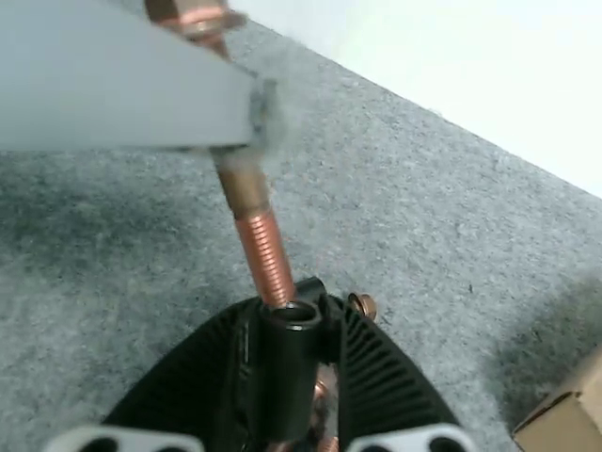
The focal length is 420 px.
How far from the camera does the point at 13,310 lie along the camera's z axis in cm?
20.3

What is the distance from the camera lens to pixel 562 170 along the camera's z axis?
1.355ft

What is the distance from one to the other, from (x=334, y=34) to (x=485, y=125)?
20.0 centimetres

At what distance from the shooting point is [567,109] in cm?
38.8

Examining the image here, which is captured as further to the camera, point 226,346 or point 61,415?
point 61,415

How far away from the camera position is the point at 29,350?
0.627 feet

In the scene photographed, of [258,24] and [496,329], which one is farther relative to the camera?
[258,24]

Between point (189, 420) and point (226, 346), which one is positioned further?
point (226, 346)

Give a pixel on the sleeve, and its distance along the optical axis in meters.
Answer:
[287,362], 0.111 meters

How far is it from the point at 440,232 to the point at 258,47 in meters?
0.312

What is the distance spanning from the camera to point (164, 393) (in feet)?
0.270

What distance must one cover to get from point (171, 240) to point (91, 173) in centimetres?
8.0

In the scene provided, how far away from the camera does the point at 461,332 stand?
250 mm

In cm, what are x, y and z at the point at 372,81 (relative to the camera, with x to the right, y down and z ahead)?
(6.9, -16.6, 48.7)

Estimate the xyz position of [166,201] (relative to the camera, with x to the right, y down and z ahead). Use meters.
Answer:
(-0.096, -0.017, 0.278)

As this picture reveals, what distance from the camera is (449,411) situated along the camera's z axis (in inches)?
3.28

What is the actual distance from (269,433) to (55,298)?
15.2cm

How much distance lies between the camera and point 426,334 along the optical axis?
24.4cm
